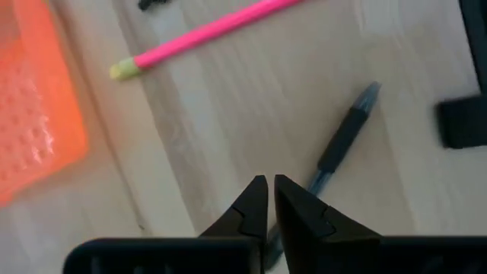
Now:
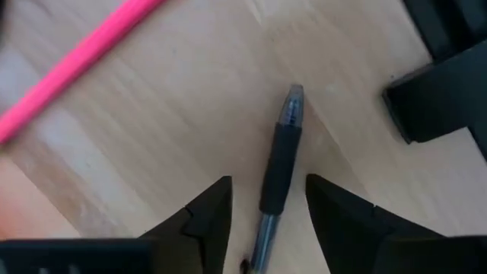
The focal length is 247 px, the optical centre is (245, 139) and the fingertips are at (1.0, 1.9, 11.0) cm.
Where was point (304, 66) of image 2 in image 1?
[384, 72]
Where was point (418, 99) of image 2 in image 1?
[463, 116]
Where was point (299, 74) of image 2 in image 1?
[378, 77]
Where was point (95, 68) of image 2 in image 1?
[232, 34]
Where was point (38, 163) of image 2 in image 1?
[159, 90]
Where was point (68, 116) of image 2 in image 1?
[197, 63]
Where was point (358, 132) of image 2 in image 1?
[409, 130]
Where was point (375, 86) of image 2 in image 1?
[433, 101]
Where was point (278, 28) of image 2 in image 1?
[373, 41]
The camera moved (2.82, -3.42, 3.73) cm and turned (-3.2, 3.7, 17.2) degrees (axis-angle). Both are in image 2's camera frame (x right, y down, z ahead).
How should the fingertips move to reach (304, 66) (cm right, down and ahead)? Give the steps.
Match in image 1: (384, 72)
Lens distortion: small
Without the rotation = (384, 72) rotated by (3.2, -3.7, -17.2) degrees = (339, 24)
Disparity in y = 24 - 66 = -42 px
Pixels from centre = 24 - 139 = -115 px
Depth = (focal length · move down - pixels from centre · move ahead) / disparity = (247 · (-3.42) - (-115) · 3.73) / (-42) = (-844.74 - (-428.95)) / (-42) = -415.79 / (-42) = 9.9 cm
Right of the camera = (x - centre x) · depth / focal length = (304 - 245) · 9.9 / 247 = 2.4 cm
Down from the camera = (y - centre y) · depth / focal length = (66 - 139) · 9.9 / 247 = -2.9 cm
From the fingertips = (right, down, depth) - fingertips = (2.4, -2.9, 9.9) - (1.0, 1.9, 11.0) = (1.4, -4.8, -1.1) cm
Would the fingertips close on that exact spot? no
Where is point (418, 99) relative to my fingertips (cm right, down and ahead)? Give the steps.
Match in image 1: (463, 116)
Lens distortion: small
Without the rotation = (463, 116) rotated by (3.2, -3.7, -17.2) degrees = (421, 45)
Disparity in y = 45 - 99 = -54 px
Pixels from centre = 45 - 139 = -94 px
Depth = (focal length · move down - pixels from centre · move ahead) / disparity = (247 · (-3.42) - (-94) · 3.73) / (-54) = (-844.74 - (-350.62)) / (-54) = -494.12 / (-54) = 9.2 cm
Right of the camera = (x - centre x) · depth / focal length = (418 - 245) · 9.2 / 247 = 6.4 cm
Down from the camera = (y - centre y) · depth / focal length = (99 - 139) · 9.2 / 247 = -1.5 cm
From the fingertips = (right, down, depth) - fingertips = (6.4, -1.5, 9.2) - (1.0, 1.9, 11.0) = (5.4, -3.4, -1.8) cm
Would the fingertips close on that exact spot? no
